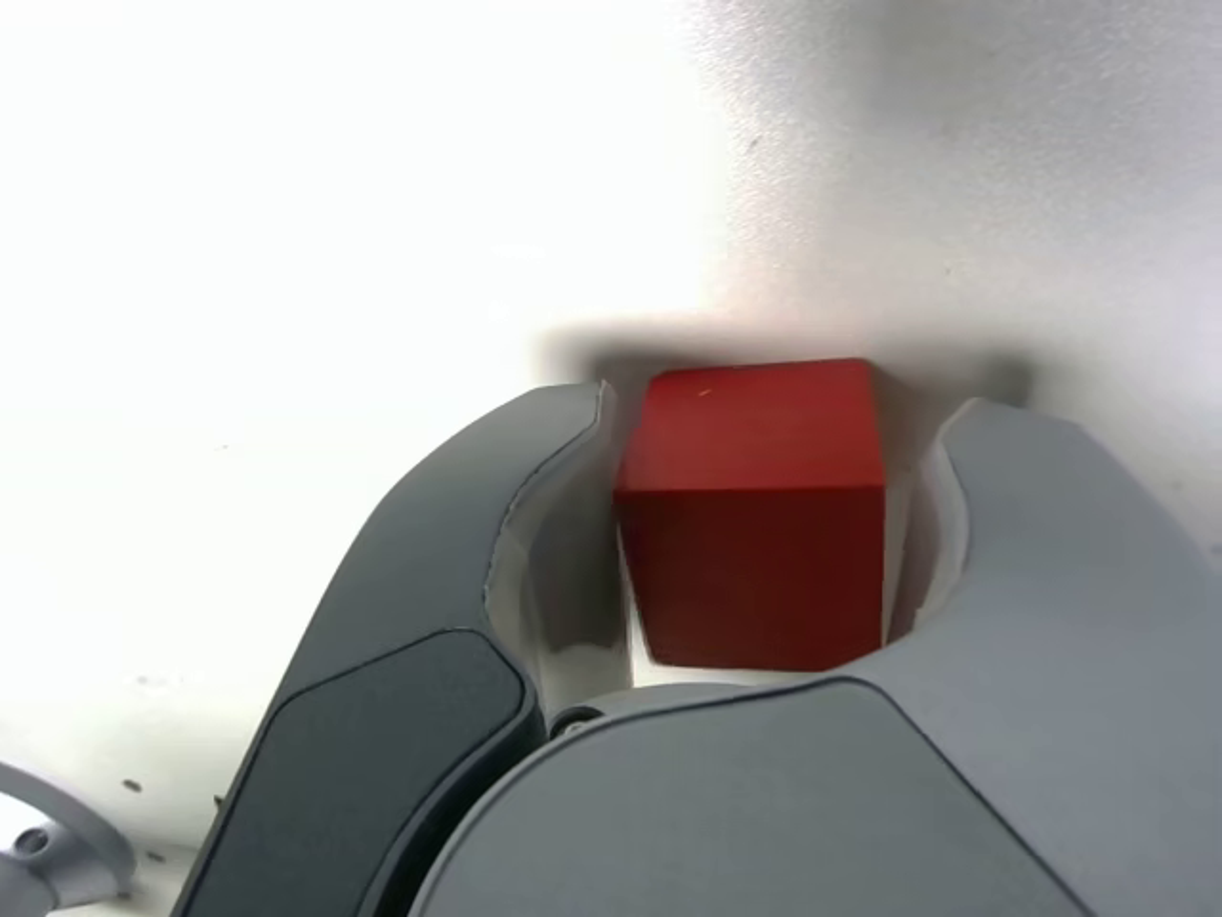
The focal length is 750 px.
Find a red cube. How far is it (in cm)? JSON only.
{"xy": [753, 482], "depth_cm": 11.1}
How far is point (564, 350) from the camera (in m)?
0.15
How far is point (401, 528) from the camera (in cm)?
9.0
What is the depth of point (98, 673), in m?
0.27
